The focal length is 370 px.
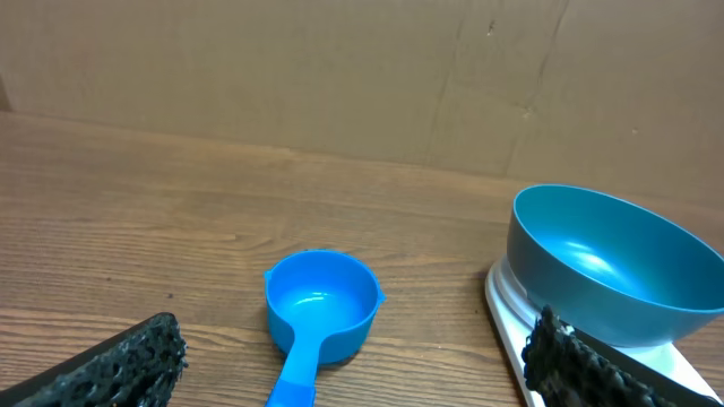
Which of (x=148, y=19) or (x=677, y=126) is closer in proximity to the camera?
(x=148, y=19)

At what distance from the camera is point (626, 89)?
582 millimetres

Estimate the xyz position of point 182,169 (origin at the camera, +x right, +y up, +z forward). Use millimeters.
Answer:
(-247, 48, 500)

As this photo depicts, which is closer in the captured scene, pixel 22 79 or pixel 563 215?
pixel 563 215

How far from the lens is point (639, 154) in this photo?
0.640 meters

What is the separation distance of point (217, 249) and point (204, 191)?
0.393ft

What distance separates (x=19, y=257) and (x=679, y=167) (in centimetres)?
94.0

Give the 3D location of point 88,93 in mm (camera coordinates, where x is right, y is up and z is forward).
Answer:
(-428, 173, 566)

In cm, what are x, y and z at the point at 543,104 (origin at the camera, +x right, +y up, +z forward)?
(29.1, 16.2, 59.2)

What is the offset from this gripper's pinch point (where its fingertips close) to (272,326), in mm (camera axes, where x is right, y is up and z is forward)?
(-66, -55, 172)

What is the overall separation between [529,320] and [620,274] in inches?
5.06

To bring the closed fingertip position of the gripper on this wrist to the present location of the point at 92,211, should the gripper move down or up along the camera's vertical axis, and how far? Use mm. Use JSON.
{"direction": "up", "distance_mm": 26}

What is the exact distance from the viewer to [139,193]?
0.433 meters

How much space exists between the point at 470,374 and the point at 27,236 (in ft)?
1.368

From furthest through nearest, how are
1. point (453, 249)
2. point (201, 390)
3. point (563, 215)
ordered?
point (453, 249) → point (563, 215) → point (201, 390)

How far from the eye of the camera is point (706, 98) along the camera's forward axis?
0.593 m

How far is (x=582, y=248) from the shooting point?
37.7 cm

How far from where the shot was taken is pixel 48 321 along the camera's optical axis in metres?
0.270

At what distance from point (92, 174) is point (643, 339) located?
0.585 m

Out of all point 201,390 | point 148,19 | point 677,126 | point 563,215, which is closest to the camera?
point 201,390

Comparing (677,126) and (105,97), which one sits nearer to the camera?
(105,97)

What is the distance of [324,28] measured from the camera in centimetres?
52.9

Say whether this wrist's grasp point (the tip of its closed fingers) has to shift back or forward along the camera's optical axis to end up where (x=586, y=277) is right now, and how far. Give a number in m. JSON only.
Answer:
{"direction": "forward", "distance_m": 0.151}

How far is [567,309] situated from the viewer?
27.1 cm

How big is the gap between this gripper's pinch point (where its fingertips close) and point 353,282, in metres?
0.221

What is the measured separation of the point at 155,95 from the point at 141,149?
99 mm

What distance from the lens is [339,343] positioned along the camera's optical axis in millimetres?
254
